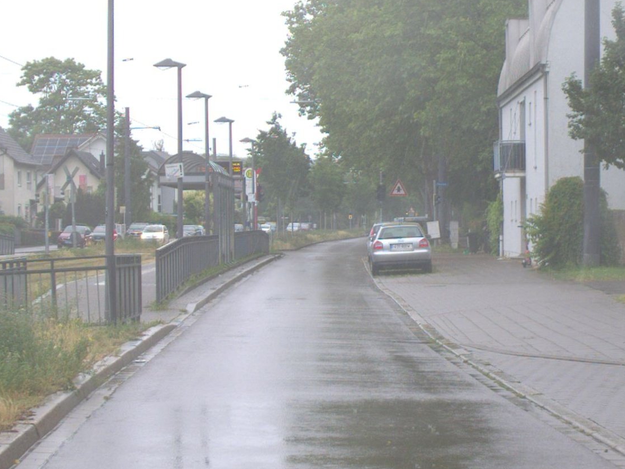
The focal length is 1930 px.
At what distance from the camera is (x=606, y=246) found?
4895 cm

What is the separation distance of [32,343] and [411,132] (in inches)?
2469

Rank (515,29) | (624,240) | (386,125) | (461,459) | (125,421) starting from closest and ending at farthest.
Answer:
(461,459)
(125,421)
(624,240)
(515,29)
(386,125)

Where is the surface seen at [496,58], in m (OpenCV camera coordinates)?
(7.04, -6.67, 73.83)

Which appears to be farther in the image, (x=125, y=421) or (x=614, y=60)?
(x=614, y=60)

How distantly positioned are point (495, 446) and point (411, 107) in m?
63.7

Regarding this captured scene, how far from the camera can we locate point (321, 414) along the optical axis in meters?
15.0

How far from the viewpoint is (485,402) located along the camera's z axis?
16.4m

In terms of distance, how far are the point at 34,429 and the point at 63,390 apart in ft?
8.29

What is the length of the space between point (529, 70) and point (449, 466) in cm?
5356

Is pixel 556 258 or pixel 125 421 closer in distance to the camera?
pixel 125 421

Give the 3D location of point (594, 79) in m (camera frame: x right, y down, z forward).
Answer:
(6.74, -3.68, 46.08)

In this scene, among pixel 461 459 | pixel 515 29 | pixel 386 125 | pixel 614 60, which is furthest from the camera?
pixel 386 125

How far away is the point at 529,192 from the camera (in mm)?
66170

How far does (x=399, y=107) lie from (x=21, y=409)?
63.2m

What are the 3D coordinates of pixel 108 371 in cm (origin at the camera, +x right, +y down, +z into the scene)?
(-172, 115, 1626)

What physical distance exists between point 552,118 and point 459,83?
15.5 m

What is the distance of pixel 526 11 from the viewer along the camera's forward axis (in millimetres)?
72560

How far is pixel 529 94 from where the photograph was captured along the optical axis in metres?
65.1

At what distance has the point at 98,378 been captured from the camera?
16603 mm

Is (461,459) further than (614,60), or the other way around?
(614,60)

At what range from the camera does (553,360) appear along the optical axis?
20.8 metres

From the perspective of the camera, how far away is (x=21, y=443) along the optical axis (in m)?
12.1
